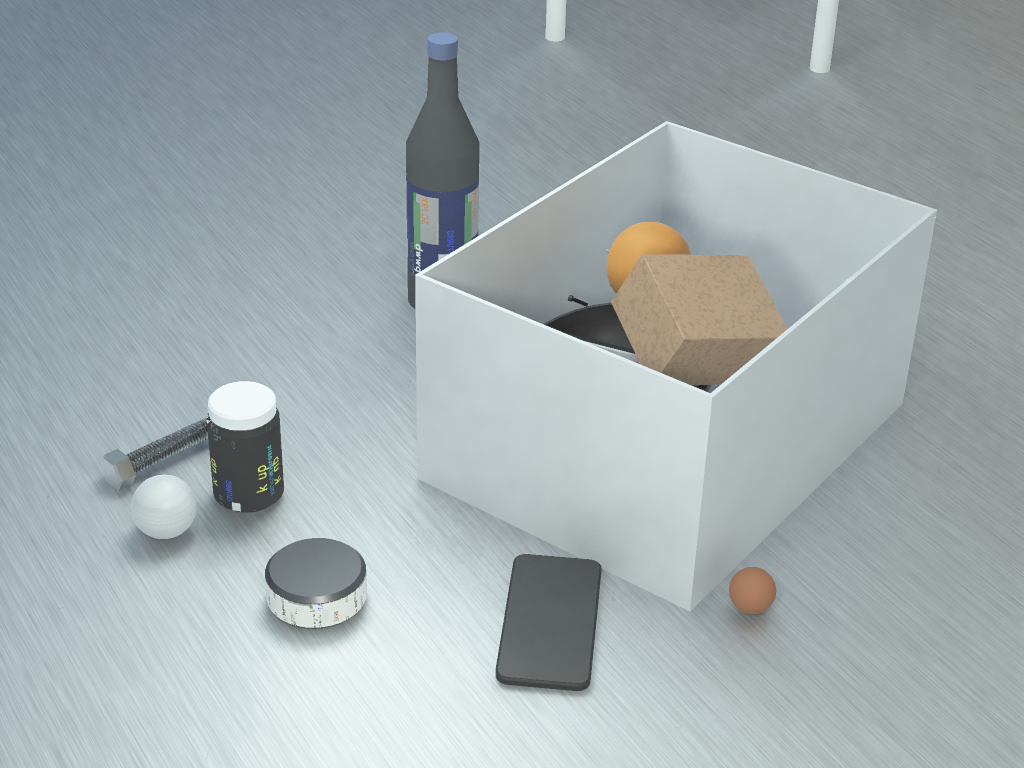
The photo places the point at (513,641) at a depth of 143 cm.
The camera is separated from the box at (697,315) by 148 cm.
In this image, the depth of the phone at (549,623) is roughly 145 cm.
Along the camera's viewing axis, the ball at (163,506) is 151 cm out.
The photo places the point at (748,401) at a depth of 142 cm.
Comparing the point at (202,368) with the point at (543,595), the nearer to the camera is the point at (543,595).
